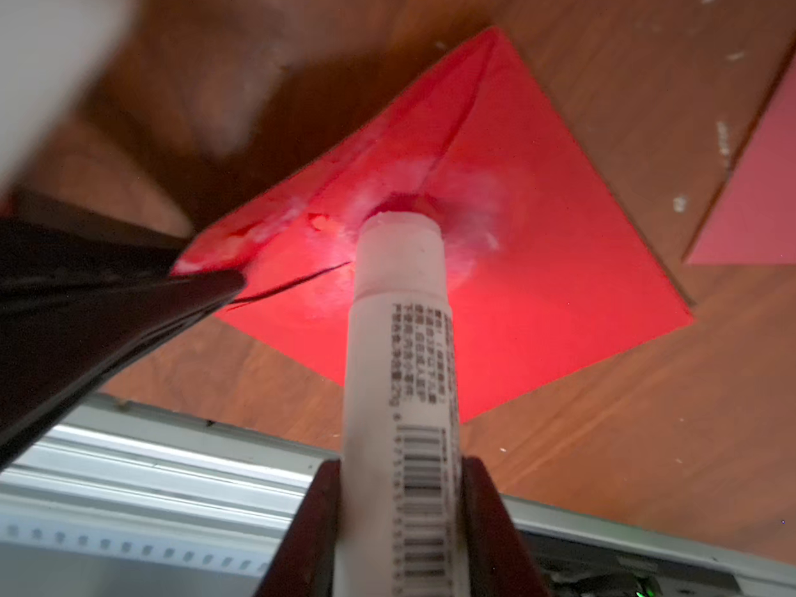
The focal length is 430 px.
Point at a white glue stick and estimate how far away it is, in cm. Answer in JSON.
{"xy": [399, 553], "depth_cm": 6.8}
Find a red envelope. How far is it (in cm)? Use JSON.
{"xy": [561, 291], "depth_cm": 13.2}
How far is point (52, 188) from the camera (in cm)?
10.7
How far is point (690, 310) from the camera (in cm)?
13.9
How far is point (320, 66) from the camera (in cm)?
9.1
